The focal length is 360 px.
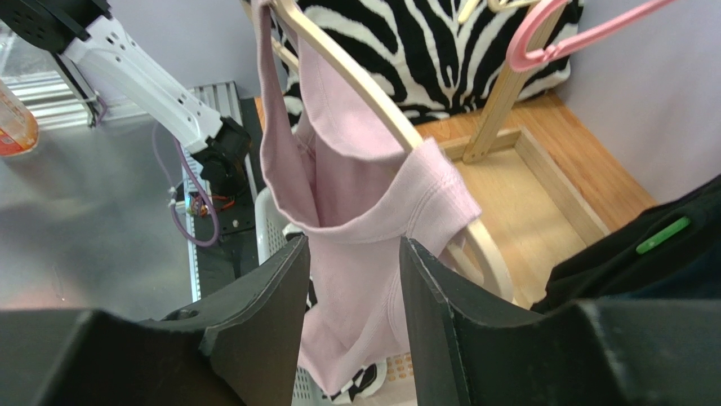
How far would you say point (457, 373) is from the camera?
63mm

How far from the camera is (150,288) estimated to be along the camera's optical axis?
0.57 metres

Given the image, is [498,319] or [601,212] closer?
[498,319]

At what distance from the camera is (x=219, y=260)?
0.60 meters

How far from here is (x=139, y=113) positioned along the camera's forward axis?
784mm

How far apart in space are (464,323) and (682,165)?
0.83 metres

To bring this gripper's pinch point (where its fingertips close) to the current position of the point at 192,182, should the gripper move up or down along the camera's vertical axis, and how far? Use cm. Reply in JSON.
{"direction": "up", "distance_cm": 5.3}

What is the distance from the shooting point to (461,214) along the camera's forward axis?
0.631ft

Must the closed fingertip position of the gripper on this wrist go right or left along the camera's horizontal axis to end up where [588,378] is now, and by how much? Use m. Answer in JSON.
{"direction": "right", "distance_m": 0.022}

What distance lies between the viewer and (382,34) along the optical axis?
67.0 cm

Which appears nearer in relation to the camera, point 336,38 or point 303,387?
point 303,387

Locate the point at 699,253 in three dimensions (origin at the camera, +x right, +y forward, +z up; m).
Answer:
(0.257, 0.269, -0.039)

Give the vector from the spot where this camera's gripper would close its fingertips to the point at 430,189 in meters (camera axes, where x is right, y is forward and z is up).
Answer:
(0.041, 0.050, 0.024)

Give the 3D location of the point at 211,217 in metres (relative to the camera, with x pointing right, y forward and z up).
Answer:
(-0.256, 0.642, -0.028)

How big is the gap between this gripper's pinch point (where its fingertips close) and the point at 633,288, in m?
0.33

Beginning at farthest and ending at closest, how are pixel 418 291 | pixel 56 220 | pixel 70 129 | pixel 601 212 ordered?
pixel 70 129
pixel 601 212
pixel 56 220
pixel 418 291

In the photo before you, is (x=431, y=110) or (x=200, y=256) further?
(x=431, y=110)

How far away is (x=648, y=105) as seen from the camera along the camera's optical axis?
684 millimetres

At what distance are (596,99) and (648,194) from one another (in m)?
0.23

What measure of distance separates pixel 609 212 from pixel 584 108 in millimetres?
267

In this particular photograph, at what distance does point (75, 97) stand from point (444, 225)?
3.045ft

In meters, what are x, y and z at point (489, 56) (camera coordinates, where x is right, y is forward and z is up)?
(0.273, 0.735, 0.295)

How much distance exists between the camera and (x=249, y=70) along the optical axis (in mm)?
838

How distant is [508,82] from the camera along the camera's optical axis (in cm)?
57.6

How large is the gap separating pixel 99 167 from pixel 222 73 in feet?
1.07

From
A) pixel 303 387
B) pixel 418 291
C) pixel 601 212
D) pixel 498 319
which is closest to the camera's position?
pixel 498 319

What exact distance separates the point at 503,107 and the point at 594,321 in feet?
2.18
